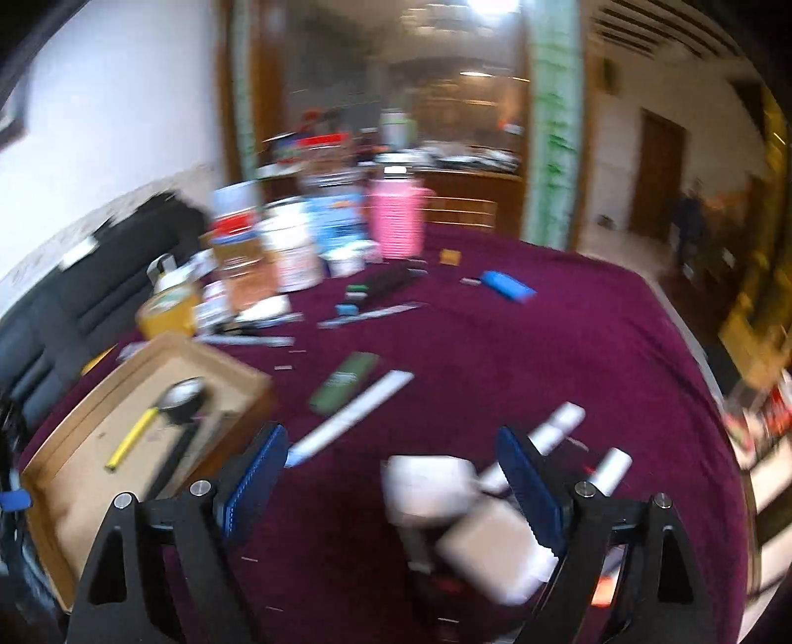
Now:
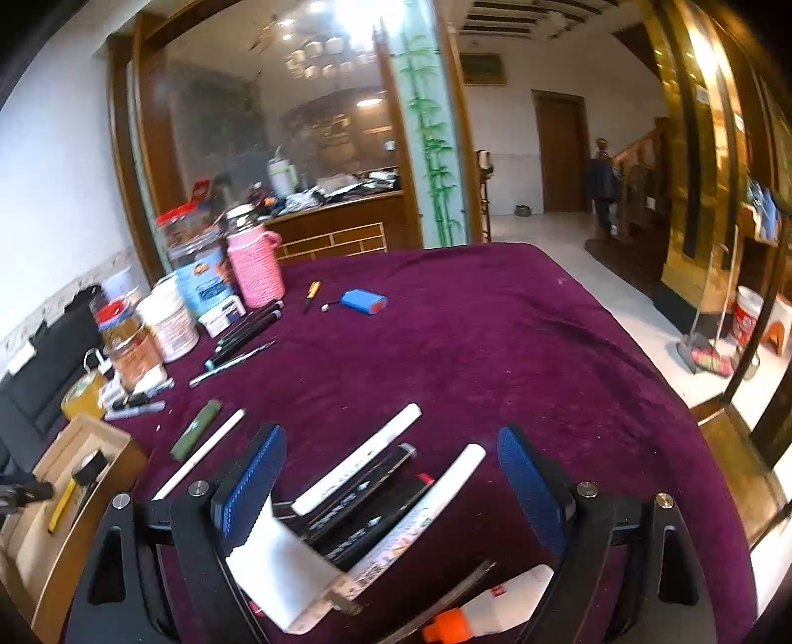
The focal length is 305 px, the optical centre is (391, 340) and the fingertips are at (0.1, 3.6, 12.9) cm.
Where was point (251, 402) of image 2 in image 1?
[410, 365]
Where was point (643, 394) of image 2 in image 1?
[719, 447]
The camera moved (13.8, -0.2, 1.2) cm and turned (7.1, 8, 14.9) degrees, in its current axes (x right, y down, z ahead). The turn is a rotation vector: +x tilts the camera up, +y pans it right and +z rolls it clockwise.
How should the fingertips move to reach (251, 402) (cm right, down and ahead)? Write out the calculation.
In image 1: (410, 365)
Lens distortion: too large to triangulate
Depth by eye ≈ 30.0 cm
Right of the camera ≈ -15.1 cm
Down from the camera ≈ 6.7 cm
From the fingertips = (right, down, depth) − fingertips = (-15.1, 6.7, 30.0) − (0.1, 3.6, 12.9) = (-15.2, 3.1, 17.1) cm
Between the fingers? no
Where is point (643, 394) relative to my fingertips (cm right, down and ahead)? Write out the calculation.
In image 1: (719, 447)
Lens distortion: too large to triangulate
Depth by eye ≈ 20.0 cm
Right of the camera ≈ 22.6 cm
Down from the camera ≈ 4.8 cm
From the fingertips = (right, down, depth) − fingertips = (22.6, 4.8, 20.0) − (0.1, 3.6, 12.9) = (22.5, 1.2, 7.1) cm
Between the fingers? no
